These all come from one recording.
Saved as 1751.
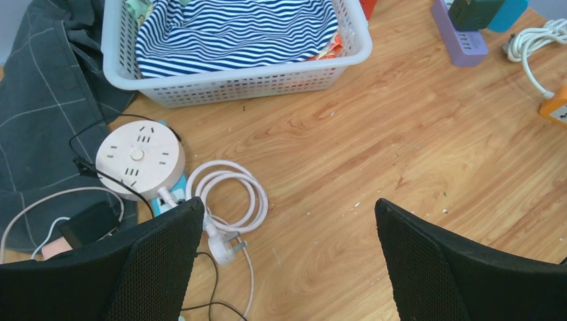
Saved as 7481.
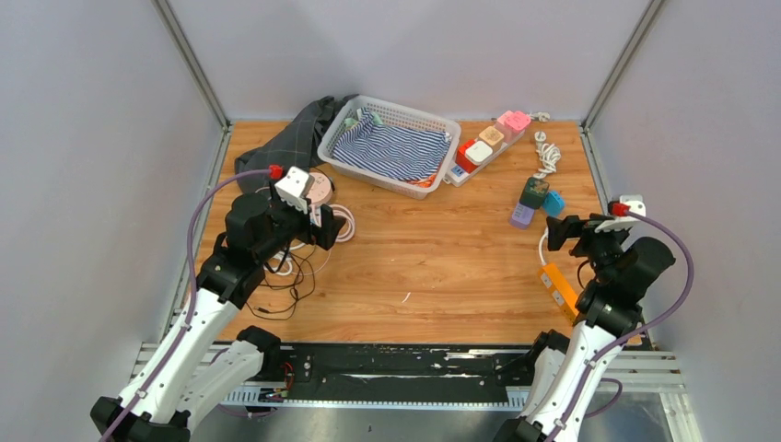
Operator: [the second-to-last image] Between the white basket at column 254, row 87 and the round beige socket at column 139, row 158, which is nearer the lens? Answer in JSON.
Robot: {"answer": "round beige socket"}
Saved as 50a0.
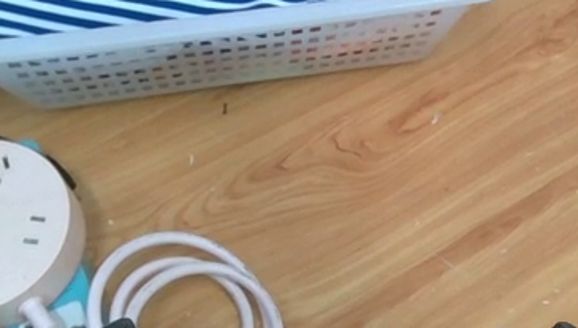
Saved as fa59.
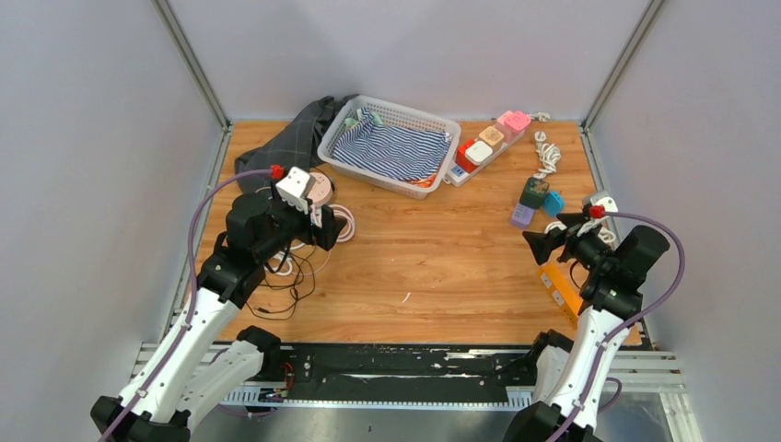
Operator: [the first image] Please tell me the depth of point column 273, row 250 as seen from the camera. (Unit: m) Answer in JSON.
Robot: {"answer_m": 0.375}
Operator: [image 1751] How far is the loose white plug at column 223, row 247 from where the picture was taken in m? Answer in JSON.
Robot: {"answer_m": 0.324}
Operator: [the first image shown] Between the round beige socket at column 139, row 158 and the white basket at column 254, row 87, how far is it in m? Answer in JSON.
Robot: {"answer_m": 0.178}
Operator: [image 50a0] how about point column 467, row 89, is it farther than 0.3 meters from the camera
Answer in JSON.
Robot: {"answer": true}
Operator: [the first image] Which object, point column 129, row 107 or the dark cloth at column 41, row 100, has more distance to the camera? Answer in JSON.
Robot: {"answer": "point column 129, row 107"}
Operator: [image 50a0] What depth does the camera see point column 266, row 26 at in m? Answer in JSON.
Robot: {"answer_m": 0.368}
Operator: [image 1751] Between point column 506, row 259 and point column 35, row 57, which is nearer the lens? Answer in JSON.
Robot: {"answer": "point column 506, row 259"}
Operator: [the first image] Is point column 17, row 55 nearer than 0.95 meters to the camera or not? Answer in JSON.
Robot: {"answer": true}
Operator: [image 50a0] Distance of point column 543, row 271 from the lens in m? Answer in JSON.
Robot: {"answer_m": 0.408}
